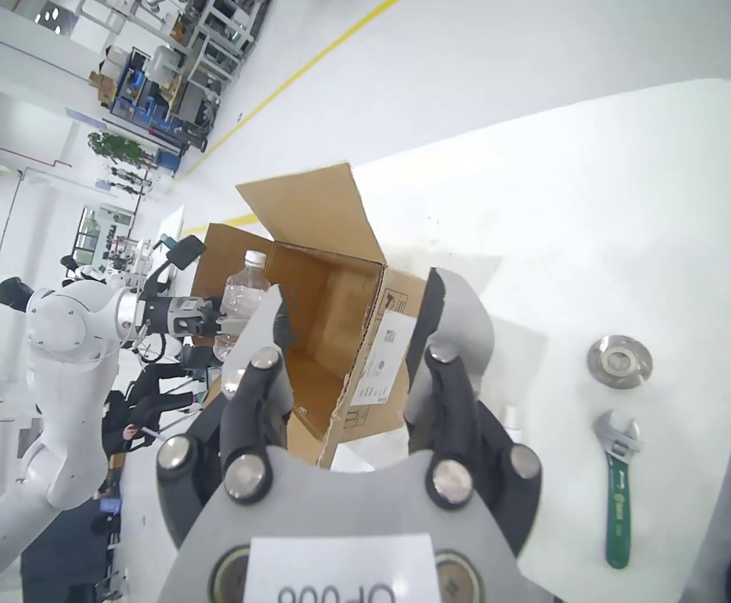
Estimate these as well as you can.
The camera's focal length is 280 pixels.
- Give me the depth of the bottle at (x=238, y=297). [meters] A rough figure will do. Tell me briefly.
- Depth: 0.4m.
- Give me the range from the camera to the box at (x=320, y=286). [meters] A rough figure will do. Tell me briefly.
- 0.6m from the camera.
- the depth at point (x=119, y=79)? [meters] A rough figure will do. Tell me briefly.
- Approximately 4.6m.
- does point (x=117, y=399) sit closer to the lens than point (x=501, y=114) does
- No
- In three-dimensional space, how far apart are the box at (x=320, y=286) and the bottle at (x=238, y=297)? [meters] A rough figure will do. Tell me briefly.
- Somewhere around 0.2m.
